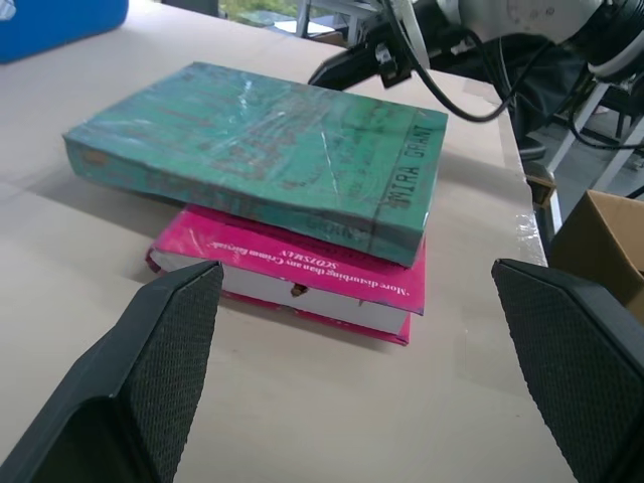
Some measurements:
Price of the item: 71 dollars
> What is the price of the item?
71 dollars
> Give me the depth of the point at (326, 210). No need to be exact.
0.21 m.
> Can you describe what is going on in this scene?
Two books are stacked on a pale tabletop, with a larger green one resting on top of a pink one. Dark gripper fingers reach in from the bottom corners, and part of a robot arm with black cables is visible at the upper right. There is also something blue at the upper left and a brown box at the right edge.
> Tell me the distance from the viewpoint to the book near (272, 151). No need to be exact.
0.25 m.
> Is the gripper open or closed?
Open
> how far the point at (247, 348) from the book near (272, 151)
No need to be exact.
0.12 m.
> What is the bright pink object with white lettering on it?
A book
